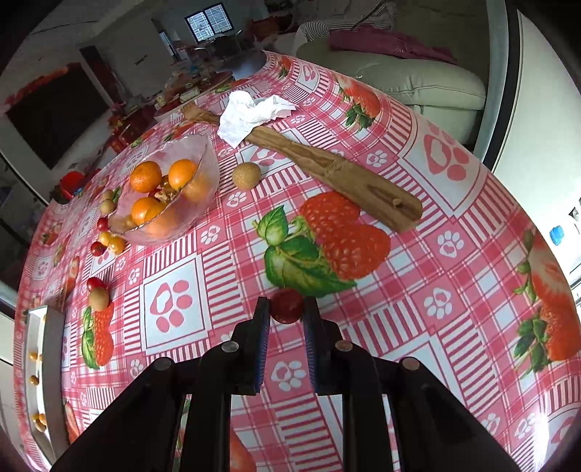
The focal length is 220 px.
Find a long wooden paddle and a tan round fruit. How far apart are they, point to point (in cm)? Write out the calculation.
Long wooden paddle: pixel (326, 170), depth ~ 17.0 cm
Tan round fruit: pixel (246, 175), depth ~ 18.2 cm
Gap in the image plane ~ 6.7 cm
Depth gap = 18.2 - 17.0 = 1.2 cm
Straight-line distance = sqrt(gap in the image plane**2 + depth gap**2) = sqrt(6.7**2 + 1.2**2) = 6.8 cm
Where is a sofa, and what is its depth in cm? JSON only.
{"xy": [399, 76], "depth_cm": 38.7}
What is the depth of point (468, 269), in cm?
10.6
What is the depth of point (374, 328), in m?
0.11
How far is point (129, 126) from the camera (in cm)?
223.0
